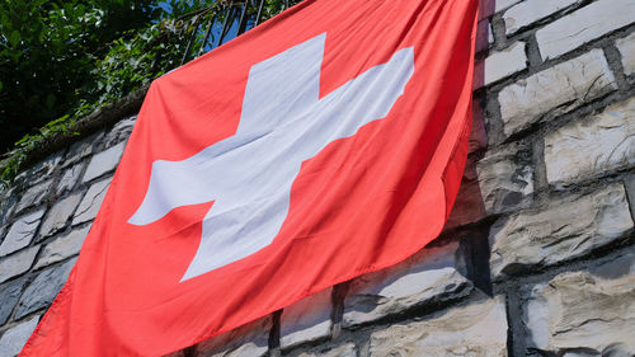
Q: Does the camera see the point at (10, 294) at a greater distance than the point at (379, 195)? (yes/no)
A: Yes.
Q: Looking at this photo, what's the depth of the stone block at (408, 285), in metres?
A: About 2.85 m.
Q: Depth estimate for the point at (434, 170), please. Report lengths in metres.
A: About 2.90 m.
Q: Guess how far the point at (448, 254) is from the lens. Report lengths in metres.
A: About 2.85 m.
